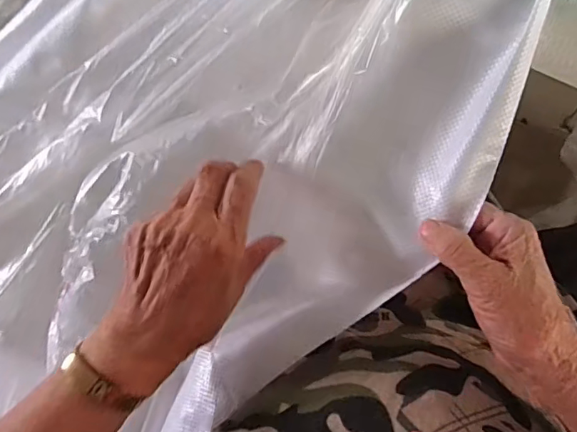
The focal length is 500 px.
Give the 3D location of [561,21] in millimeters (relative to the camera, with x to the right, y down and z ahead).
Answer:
(166, -119, 279)

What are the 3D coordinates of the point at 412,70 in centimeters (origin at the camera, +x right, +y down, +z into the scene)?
(8.1, -9.5, 31.0)

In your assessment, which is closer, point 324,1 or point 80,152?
point 324,1

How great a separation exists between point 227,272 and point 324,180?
0.292ft

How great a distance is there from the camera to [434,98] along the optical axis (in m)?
0.31

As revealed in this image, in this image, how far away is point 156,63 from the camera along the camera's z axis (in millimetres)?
346

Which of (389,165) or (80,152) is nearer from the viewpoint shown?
(389,165)

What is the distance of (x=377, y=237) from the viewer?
0.33m

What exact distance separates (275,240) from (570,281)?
1.056 ft

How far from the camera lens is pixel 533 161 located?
2.533 ft

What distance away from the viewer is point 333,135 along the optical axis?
1.087 feet

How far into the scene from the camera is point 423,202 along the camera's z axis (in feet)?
1.02

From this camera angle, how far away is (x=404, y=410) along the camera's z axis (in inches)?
11.35

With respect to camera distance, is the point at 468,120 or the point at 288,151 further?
the point at 288,151

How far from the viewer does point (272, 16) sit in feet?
1.07

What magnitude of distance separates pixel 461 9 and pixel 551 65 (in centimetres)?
6.8

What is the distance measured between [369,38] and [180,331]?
0.708 ft

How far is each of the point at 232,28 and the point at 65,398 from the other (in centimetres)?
24.5

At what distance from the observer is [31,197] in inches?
15.34

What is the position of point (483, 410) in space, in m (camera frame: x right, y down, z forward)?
(0.119, 0.117, 0.290)

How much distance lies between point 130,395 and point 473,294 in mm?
208
